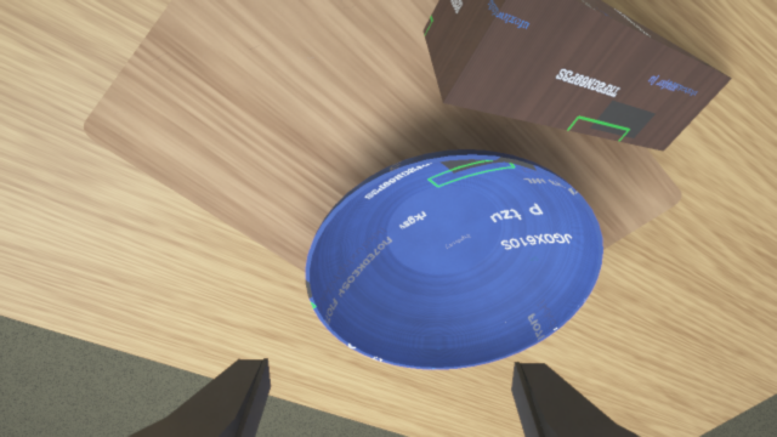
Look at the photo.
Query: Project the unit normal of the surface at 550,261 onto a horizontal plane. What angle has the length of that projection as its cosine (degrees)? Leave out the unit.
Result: 51
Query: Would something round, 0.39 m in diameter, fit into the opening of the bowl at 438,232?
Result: no
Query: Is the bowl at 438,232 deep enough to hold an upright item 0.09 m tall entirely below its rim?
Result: no
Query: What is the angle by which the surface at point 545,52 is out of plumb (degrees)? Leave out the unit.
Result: 64
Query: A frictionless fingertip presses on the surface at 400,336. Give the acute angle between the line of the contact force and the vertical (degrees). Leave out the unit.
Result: 50
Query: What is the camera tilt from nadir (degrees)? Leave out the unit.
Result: 39
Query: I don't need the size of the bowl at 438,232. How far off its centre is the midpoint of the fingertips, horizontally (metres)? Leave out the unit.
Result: 0.13
